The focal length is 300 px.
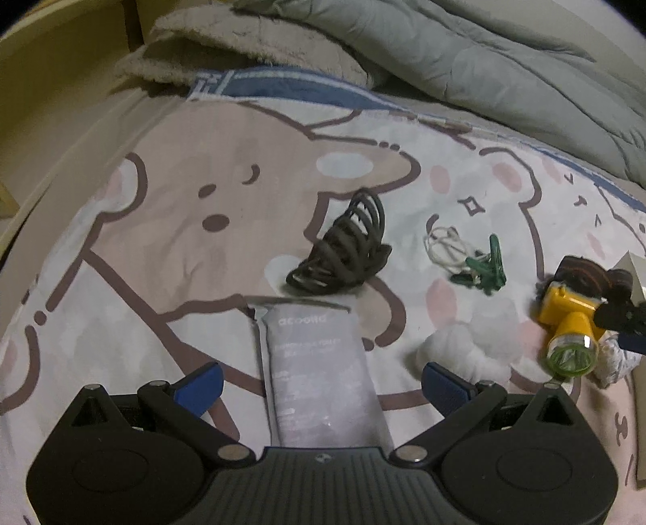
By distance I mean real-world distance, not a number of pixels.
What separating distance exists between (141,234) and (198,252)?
64 millimetres

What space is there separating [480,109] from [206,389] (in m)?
0.632

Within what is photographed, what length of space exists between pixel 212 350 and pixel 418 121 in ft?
1.255

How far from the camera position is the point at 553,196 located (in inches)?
12.06

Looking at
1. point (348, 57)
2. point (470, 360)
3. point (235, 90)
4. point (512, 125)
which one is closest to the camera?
point (470, 360)

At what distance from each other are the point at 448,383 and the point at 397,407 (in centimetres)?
8.6

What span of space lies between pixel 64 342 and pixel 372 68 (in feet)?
2.008

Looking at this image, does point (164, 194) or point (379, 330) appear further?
point (164, 194)

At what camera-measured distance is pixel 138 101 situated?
40.6cm

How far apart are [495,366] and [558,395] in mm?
112

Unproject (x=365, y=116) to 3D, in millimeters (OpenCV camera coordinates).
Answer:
(60, -247, 363)

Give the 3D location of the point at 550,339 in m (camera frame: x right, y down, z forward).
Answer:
(0.207, 0.040, 0.215)

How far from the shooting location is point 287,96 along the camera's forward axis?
37.5cm

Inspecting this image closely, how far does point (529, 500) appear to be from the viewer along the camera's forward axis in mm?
37

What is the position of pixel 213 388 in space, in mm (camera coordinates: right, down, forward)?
(-48, 41, 123)

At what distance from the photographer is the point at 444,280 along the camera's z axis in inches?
9.79

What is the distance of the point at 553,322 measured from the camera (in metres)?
0.213

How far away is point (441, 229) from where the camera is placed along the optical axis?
0.916ft

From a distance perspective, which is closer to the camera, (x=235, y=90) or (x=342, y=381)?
(x=342, y=381)

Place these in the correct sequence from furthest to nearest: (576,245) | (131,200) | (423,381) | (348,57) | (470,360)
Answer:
1. (348,57)
2. (576,245)
3. (131,200)
4. (470,360)
5. (423,381)

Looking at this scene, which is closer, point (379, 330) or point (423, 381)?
point (423, 381)

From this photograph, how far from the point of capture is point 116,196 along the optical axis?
241 millimetres

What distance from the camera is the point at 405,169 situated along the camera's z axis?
31.9 centimetres
